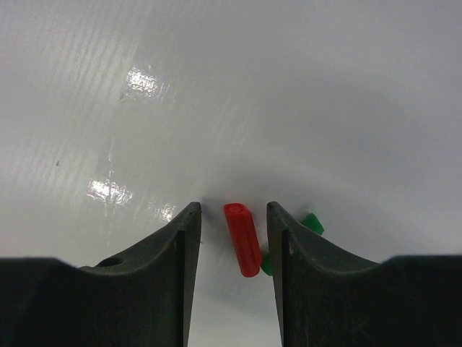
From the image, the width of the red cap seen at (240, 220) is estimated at 0.5 in.
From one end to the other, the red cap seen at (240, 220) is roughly 1.7 in.
